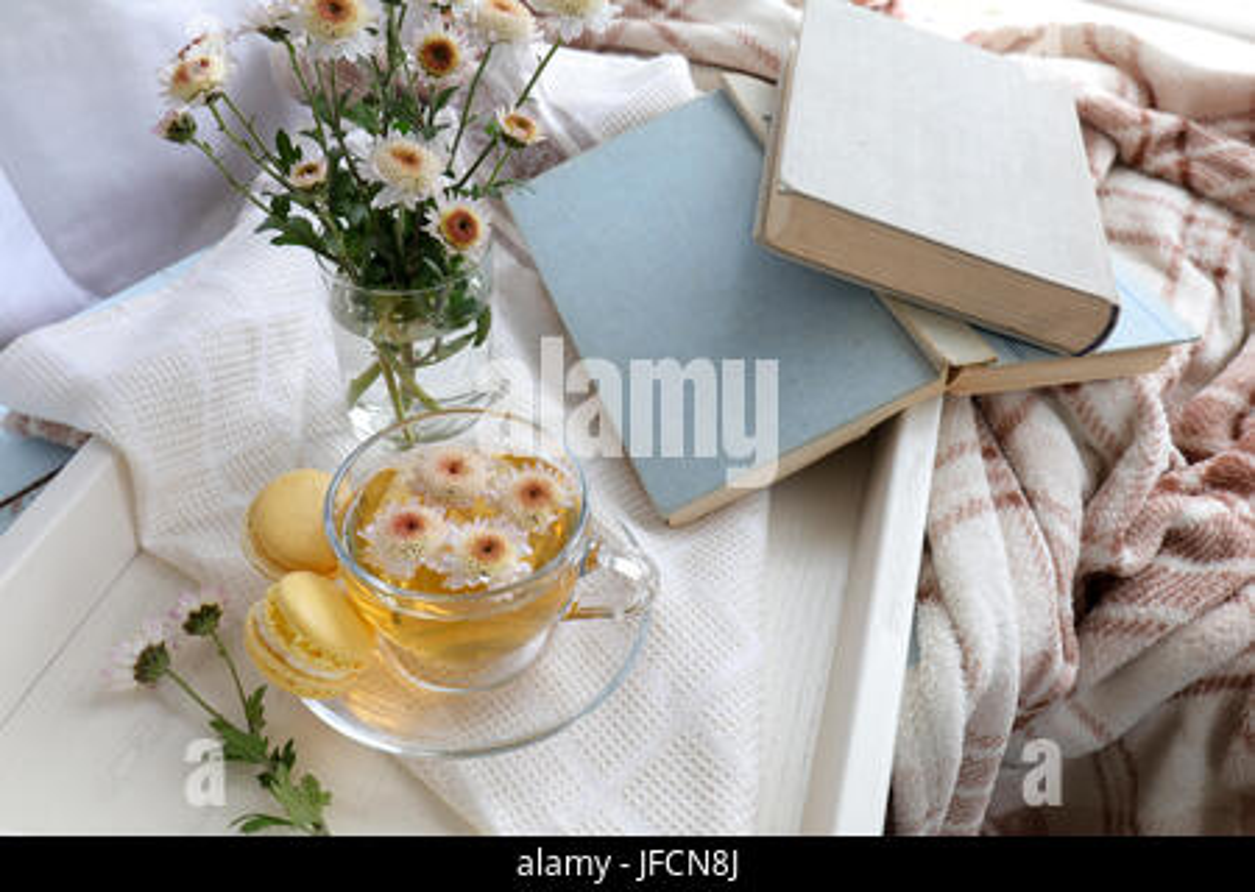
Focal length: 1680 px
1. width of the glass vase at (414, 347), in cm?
6.2 centimetres
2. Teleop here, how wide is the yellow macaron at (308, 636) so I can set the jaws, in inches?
1.8 inches
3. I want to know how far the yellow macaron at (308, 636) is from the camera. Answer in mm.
617 millimetres
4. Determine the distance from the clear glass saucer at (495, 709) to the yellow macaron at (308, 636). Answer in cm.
7.9 centimetres
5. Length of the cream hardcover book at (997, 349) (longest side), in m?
0.230 metres
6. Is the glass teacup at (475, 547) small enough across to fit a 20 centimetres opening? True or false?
true
